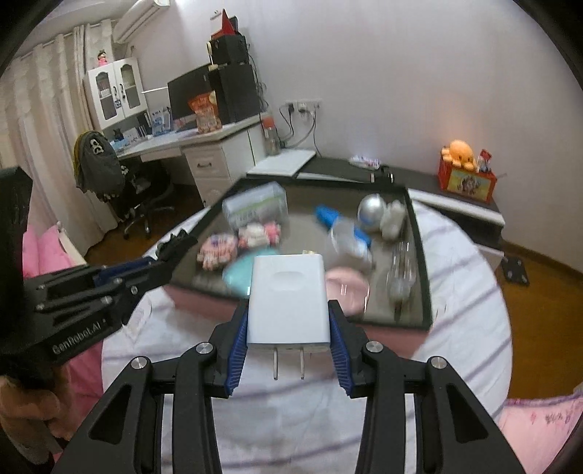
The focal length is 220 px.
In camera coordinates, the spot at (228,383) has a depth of 6.5 centimeters.
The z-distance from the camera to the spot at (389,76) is 85.6 centimeters.
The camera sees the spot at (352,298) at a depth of 17.5 centimeters.
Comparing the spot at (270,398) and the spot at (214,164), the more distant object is the spot at (214,164).
